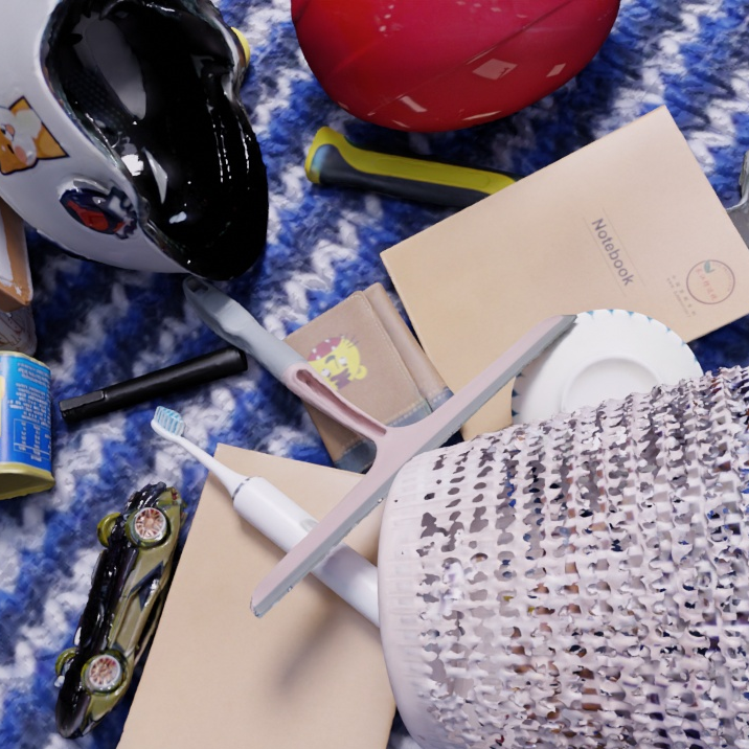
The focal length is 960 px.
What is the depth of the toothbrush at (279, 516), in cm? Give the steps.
Opposite edges: (153, 415), (378, 599)
Physical size across the view ≈ 17.1 cm
Apparent size = sqrt((378 - 153)^2 + (599 - 415)^2) = 291 px
Depth = focal length * physical size / apparent size = 960 * 17.1 / 291 = 56.4 cm
